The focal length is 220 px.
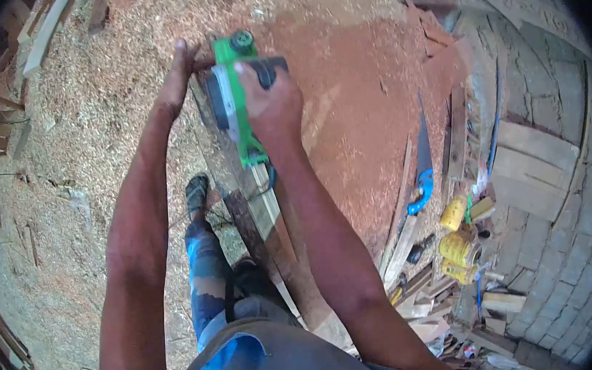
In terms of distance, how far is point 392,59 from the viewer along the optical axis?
1.736 feet

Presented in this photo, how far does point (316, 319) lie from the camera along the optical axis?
63.4cm

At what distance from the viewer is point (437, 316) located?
3.681 feet

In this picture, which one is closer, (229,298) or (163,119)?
(163,119)

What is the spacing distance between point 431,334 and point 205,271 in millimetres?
1729

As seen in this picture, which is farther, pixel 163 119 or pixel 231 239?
pixel 231 239

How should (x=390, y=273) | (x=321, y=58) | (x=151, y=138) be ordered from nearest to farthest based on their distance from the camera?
(x=151, y=138), (x=321, y=58), (x=390, y=273)

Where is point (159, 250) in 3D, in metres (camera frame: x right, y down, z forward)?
(-0.183, 0.085, 0.245)

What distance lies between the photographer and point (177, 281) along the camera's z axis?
108.2 centimetres

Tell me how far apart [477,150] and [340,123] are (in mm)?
691

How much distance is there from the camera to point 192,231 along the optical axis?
0.791m

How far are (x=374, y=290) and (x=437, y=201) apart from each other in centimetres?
65.5

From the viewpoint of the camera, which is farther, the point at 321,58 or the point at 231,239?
the point at 231,239

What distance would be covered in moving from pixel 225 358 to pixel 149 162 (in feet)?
0.915

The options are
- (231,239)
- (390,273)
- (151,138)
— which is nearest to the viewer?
(151,138)

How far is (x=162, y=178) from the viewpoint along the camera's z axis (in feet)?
0.944

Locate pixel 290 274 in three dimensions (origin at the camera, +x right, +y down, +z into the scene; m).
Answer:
(-0.012, 0.244, 0.571)

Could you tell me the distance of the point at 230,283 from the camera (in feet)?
1.866

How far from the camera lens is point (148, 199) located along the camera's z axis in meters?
0.250

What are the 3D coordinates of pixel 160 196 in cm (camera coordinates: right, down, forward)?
(-19.6, 1.4, 27.7)

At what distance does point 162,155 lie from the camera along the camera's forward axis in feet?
0.971

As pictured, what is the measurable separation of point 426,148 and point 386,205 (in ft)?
0.798

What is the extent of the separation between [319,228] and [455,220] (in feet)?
2.529
